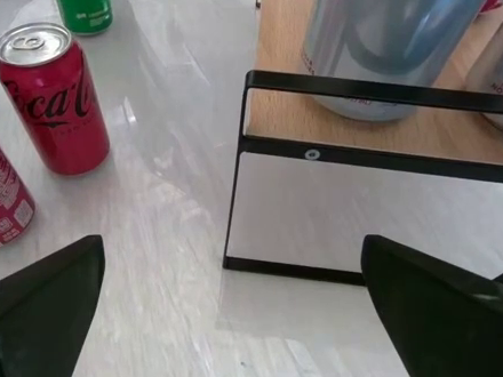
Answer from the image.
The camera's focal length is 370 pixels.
Tell me the distance between the camera and the red Coca-Cola can at (42, 72). Give it in inches.
10 inches.
Before the grasp: does the red Coca-Cola can at (42, 72) fit within a 5.8 inches grip aperture? Return a boolean.
true
Find the real distance, not the image one, between the red Coca-Cola can at (42, 72) and the green can at (76, 10). Give it in inches.
roughly 10 inches
